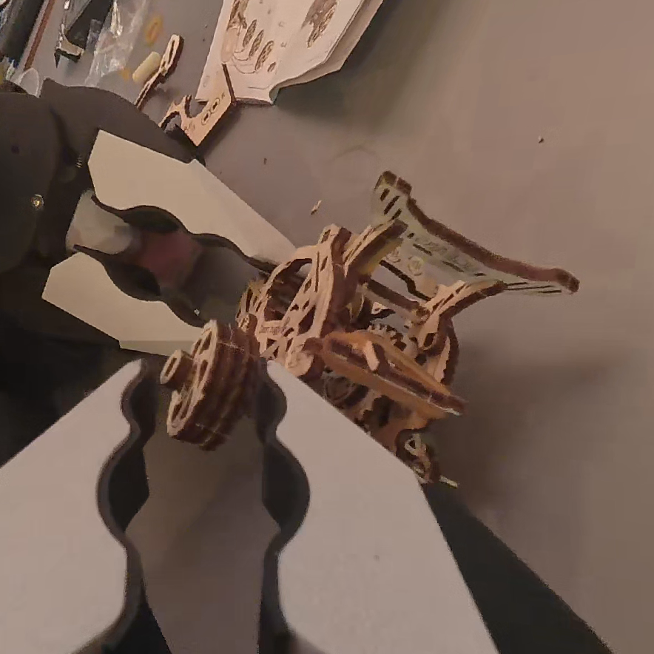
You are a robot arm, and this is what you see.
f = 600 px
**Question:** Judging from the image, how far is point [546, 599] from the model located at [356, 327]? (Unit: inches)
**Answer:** Around 3.9 inches, point to point.

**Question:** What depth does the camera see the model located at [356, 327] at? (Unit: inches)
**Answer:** Close to 6.6 inches.

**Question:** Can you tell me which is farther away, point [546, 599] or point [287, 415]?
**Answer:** It would be point [287, 415].

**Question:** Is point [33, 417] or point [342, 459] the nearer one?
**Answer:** Closer: point [342, 459]

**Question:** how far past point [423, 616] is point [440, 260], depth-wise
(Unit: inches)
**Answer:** by 3.7 inches

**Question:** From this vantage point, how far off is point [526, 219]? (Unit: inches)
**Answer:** It's 8.3 inches away.

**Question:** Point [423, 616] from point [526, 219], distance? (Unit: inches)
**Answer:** 6.3 inches or so.

